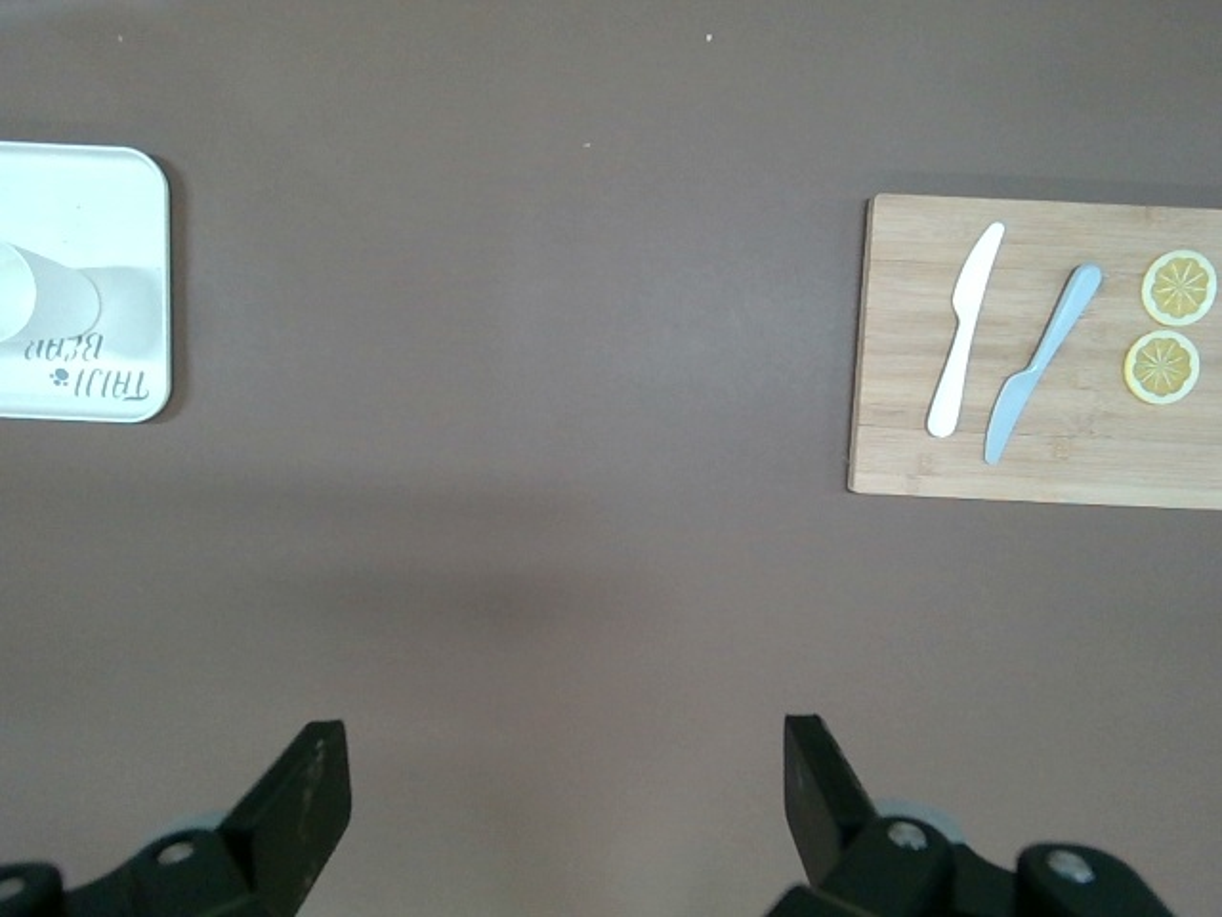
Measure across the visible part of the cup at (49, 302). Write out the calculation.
Physical size ≈ 5.9 cm
Endpoints: (49, 260), (49, 337)
Size in the image = 337 - 260 = 77 px
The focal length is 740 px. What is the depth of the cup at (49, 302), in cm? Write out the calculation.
Distance from the camera = focal length · physical size / size in the image = 740 · 5.9 / 77 = 56.7 cm
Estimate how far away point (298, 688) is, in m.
0.635
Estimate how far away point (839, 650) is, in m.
0.626
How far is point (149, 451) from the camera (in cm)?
61.7
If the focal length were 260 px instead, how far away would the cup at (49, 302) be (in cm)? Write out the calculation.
Distance from the camera = focal length · physical size / size in the image = 260 · 5.9 / 77 = 19.9 cm
